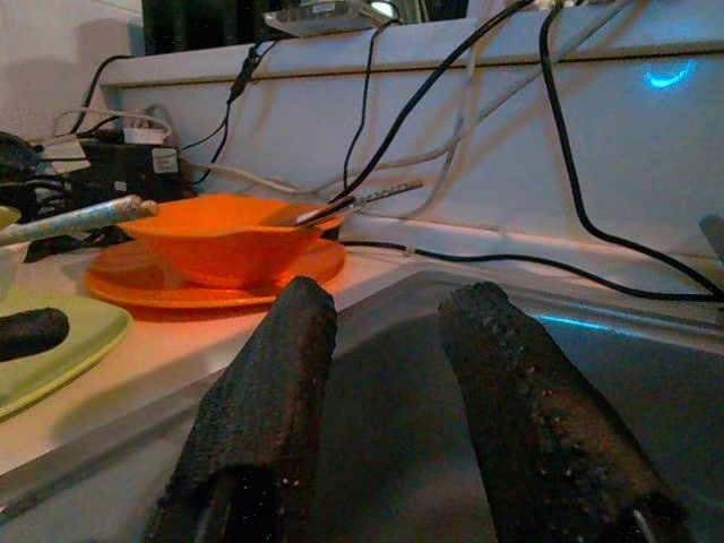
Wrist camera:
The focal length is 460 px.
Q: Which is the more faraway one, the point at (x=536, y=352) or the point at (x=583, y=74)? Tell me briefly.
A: The point at (x=583, y=74) is farther.
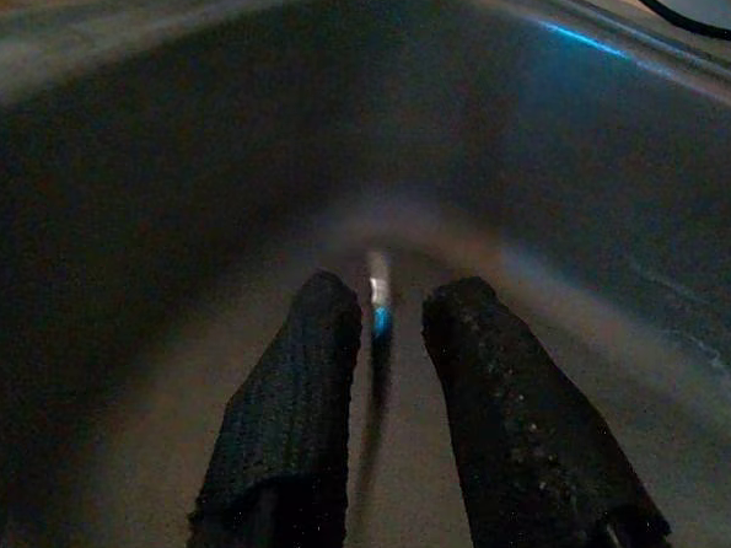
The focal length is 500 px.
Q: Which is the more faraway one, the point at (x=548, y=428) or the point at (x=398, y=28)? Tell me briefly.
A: The point at (x=398, y=28) is farther.
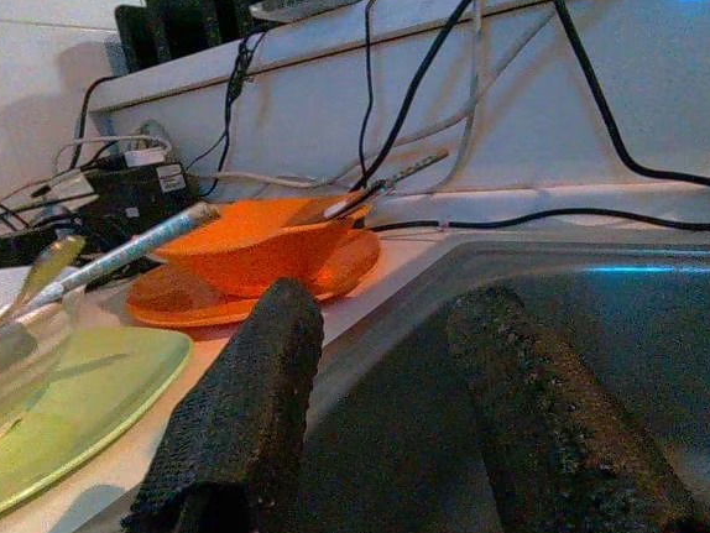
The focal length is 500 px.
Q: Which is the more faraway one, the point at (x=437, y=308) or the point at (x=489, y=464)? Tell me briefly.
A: The point at (x=437, y=308) is farther.
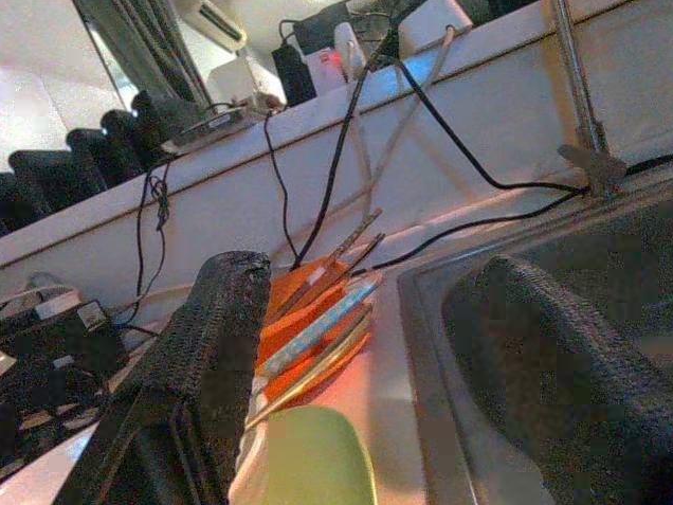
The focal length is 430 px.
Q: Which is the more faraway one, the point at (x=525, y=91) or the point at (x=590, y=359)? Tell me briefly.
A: The point at (x=525, y=91) is farther.
